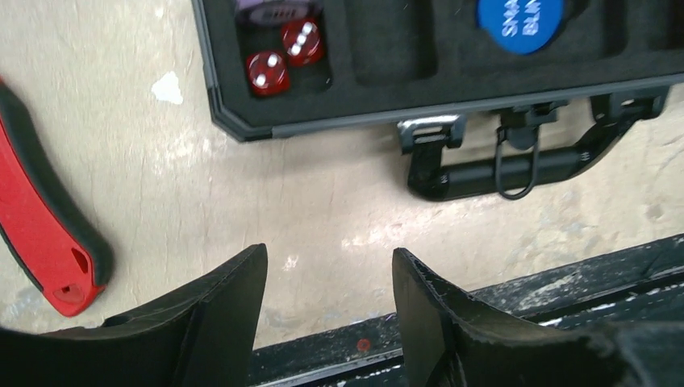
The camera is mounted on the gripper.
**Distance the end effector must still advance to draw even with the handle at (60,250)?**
2.5 centimeters

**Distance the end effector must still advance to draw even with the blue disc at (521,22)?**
11.5 centimeters

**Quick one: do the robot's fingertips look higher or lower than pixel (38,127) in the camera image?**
lower

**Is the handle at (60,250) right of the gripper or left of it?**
left

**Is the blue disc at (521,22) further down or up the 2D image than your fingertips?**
up

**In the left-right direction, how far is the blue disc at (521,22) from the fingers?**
right 10.3 centimeters

